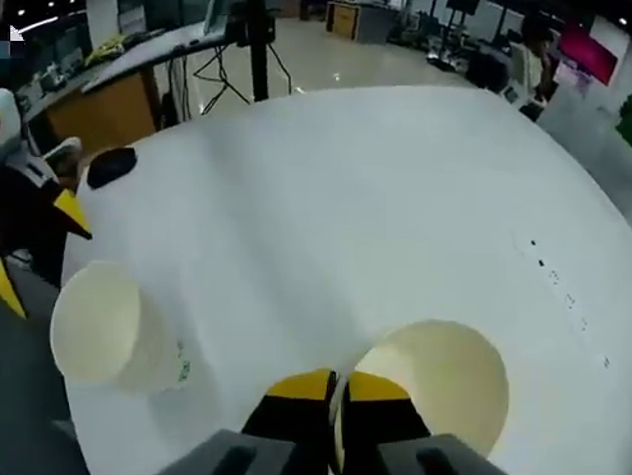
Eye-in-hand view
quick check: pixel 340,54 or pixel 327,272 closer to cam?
pixel 327,272

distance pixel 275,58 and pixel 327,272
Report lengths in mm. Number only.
3308

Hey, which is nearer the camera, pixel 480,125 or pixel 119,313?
pixel 119,313

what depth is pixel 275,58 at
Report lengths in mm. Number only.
2674

